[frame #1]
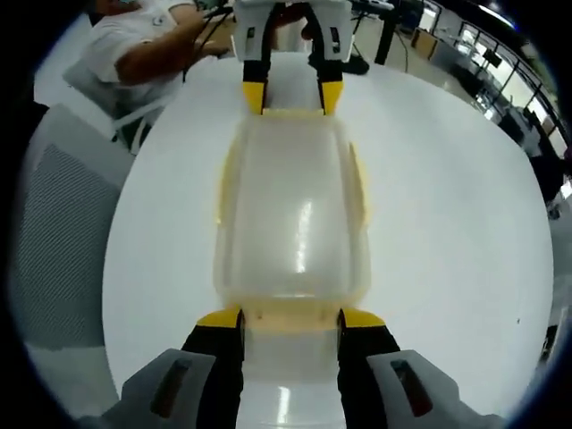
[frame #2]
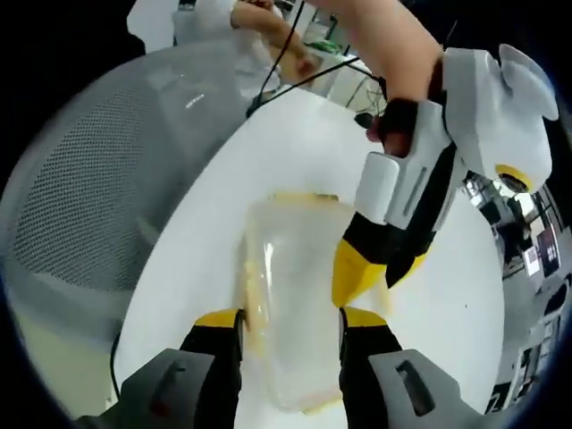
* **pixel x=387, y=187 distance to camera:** 73mm
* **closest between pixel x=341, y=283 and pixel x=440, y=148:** pixel x=440, y=148
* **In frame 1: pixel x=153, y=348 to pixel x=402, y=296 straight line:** 223mm
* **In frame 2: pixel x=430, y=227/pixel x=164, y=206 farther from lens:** pixel x=164, y=206
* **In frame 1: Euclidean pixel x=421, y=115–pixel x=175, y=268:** 358mm
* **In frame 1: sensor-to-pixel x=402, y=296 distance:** 125mm
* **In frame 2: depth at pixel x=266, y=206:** 230mm
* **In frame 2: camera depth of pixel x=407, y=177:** 68mm
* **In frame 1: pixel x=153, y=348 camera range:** 108mm
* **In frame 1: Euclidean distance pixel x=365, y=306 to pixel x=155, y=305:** 174mm
